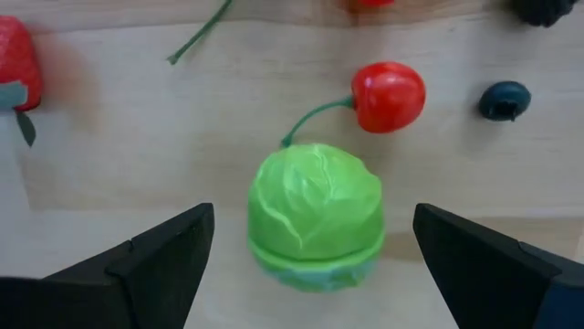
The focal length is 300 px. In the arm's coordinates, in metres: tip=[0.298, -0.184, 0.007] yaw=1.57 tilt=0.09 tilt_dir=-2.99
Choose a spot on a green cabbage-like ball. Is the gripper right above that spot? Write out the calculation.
Green cabbage-like ball: at (314, 213)
Where the gripper would land: (321, 218)
Gap right in the image ≈ -0.003 m
Gap up in the image ≈ 0.010 m
Image right, in the arm's axes = (cos(yaw), sin(yaw)) = (cos(1.57), sin(1.57)) = (0.001, 1.000)
Image up, in the arm's axes = (-sin(yaw), cos(yaw)) = (-1.000, 0.001)
Move = gap right × image right + gap up × image up = -0.003 × (0.001, 1.000) + 0.010 × (-1.000, 0.001) = (-0.010, -0.003) m
Target = tip + move = (0.298, -0.184) + (-0.010, -0.003) = (0.288, -0.187) m
Length of the move = √((-0.010)² + (-0.003)²) = 0.010 m
Lined up (within 0.02 m)? 0.010 < 0.02, so yes
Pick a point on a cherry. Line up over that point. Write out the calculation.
Cherry: at (389, 96)
Where the gripper would land: (321, 218)
Gap right in the image ≈ 0.022 m
Gap up in the image ≈ 0.044 m
Image right, in the arm's axes = (cos(yaw), sin(yaw)) = (cos(1.57), sin(1.57)) = (0.001, 1.000)
Image up, in the arm's axes = (-sin(yaw), cos(yaw)) = (-1.000, 0.001)
Move = gap right × image right + gap up × image up = 0.022 × (0.001, 1.000) + 0.044 × (-1.000, 0.001) = (-0.044, 0.022) m
Target = tip + move = (0.298, -0.184) + (-0.044, 0.022) = (0.254, -0.162) m
Length of the move = √((-0.044)² + 0.022²) = 0.049 m
Lined up before the move (within 0.02 m)? 0.049 ≥ 0.02, so no
